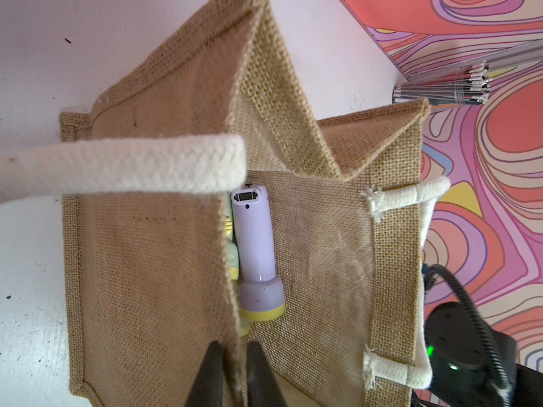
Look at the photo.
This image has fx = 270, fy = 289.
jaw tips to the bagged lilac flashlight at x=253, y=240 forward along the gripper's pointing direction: 16.3 cm.
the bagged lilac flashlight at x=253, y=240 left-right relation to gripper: Right.
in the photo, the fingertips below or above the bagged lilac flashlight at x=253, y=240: Below.
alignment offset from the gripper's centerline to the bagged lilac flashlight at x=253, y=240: 2.1 cm to the right / 6.3 cm down.
